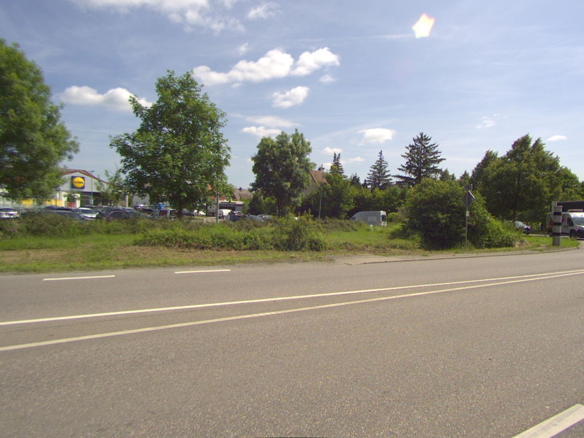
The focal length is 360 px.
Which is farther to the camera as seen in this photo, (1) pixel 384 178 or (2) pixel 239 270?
(1) pixel 384 178

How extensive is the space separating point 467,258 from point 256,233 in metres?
9.29

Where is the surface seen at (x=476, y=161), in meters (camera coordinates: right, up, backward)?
(22.08, 6.62, -42.84)

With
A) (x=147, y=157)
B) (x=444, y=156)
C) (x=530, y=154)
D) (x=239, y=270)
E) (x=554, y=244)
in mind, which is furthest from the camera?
(x=444, y=156)

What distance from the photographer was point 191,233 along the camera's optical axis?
15951mm

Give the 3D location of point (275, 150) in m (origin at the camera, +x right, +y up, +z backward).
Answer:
(-1.35, 5.19, -28.41)

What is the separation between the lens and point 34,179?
1580 cm

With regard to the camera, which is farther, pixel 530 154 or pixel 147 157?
pixel 530 154

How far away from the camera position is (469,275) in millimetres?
9658

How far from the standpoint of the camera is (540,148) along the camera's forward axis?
3541 centimetres

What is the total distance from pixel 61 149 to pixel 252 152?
573 inches

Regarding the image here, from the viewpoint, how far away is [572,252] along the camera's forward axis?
670 inches

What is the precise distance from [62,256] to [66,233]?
11.7 ft

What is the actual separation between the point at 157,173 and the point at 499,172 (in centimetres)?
3212

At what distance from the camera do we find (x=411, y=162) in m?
69.0

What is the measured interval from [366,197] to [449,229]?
30731 millimetres

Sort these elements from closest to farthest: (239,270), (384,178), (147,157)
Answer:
(239,270), (147,157), (384,178)

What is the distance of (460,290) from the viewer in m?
7.56

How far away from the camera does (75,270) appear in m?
9.62

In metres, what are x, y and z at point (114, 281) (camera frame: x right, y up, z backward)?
(-3.94, -1.35, -8.02)

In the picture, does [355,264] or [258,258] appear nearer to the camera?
[355,264]

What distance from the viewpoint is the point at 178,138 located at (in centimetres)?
2046

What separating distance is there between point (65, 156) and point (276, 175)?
14711 mm
